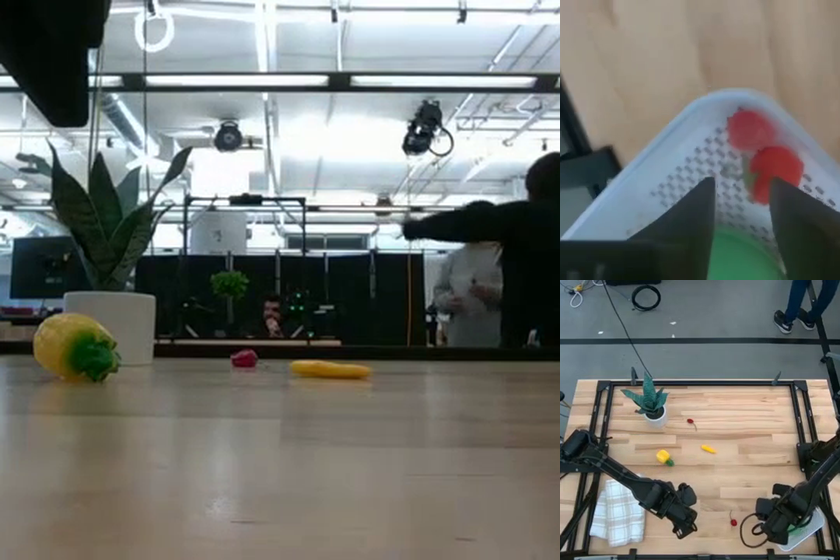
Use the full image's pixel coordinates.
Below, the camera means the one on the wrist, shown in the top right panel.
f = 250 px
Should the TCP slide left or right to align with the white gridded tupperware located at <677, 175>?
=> left
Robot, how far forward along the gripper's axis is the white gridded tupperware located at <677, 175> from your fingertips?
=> 7.8 cm
